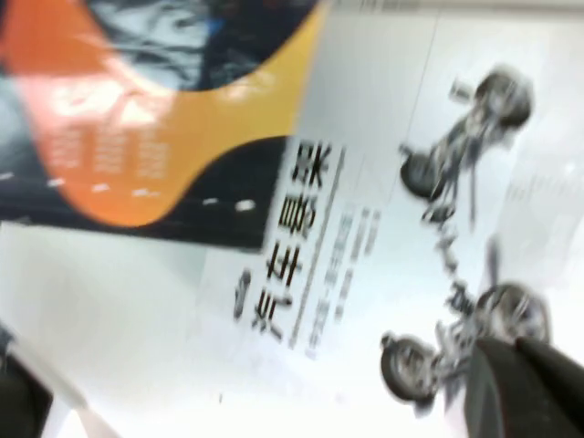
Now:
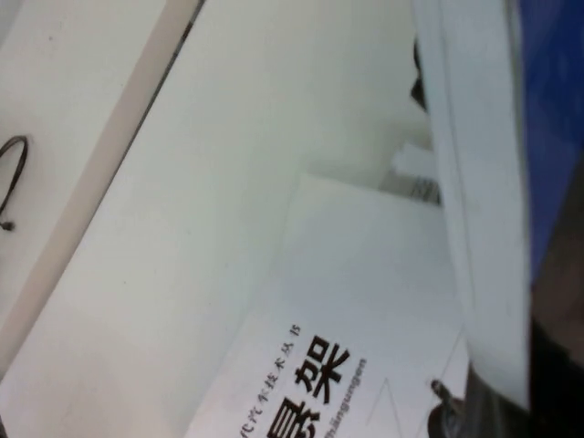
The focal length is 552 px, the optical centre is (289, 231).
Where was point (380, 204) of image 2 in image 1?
[333, 24]
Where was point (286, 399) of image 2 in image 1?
[287, 196]
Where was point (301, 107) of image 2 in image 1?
out of view
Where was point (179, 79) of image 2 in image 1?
out of view
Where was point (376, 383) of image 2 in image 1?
[356, 161]
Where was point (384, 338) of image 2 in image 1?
[357, 127]
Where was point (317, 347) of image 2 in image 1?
on the gripper
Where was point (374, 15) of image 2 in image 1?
out of view
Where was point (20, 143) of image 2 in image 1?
out of view
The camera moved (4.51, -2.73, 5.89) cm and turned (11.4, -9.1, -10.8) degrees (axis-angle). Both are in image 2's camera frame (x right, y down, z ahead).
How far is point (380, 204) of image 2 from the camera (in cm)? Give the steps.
Same point in image 1: (333, 24)
Lens distortion: small
Corrected for the turn = (333, 24) rotated by (-11.4, 9.1, 10.8) degrees = (446, 157)
Parallax in x = 446 - 380 = 66 px
Pixels from centre = 446 - 289 = 157 px
Depth = (focal length * move right - pixels from centre * move ahead) / parallax = (552 * 4.51 - 157 * 5.89) / 66 = (2489.52 - 924.73) / 66 = 1564.79 / 66 = 23.7 cm
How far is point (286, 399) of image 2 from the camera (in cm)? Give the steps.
Same point in image 1: (287, 196)
Lens distortion: small
Corrected for the turn = (287, 196) rotated by (-11.4, 9.1, 10.8) degrees = (372, 315)
Parallax in x = 372 - 286 = 86 px
Pixels from centre = 372 - 289 = 83 px
Depth = (focal length * move right - pixels from centre * move ahead) / parallax = (552 * 4.51 - 83 * 5.89) / 86 = (2489.52 - 488.87) / 86 = 2000.65 / 86 = 23.3 cm
